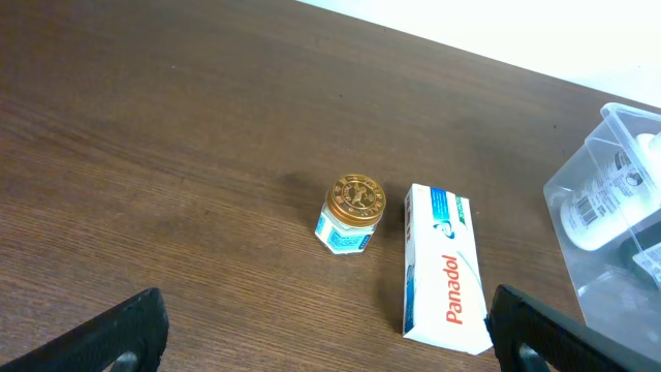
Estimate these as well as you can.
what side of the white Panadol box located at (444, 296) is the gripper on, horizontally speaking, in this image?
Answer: left
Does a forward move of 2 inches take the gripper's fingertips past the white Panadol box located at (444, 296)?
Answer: no
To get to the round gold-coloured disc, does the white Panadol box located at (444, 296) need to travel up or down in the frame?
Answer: up
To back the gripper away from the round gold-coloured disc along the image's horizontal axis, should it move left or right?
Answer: left
